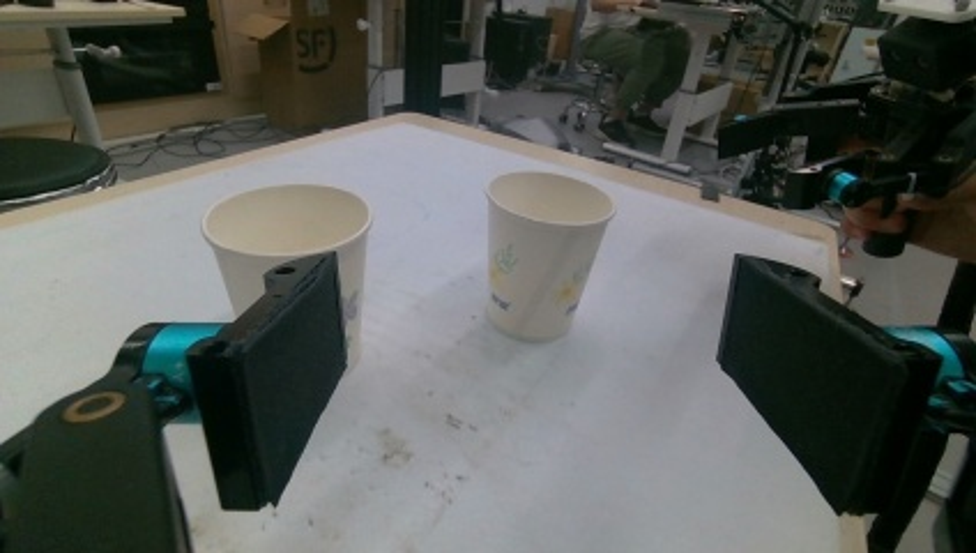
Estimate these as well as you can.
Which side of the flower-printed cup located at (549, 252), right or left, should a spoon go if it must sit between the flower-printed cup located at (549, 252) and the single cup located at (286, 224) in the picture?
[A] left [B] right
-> [A]
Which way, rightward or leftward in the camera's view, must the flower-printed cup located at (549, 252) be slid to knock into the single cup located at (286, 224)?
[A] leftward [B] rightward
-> [A]
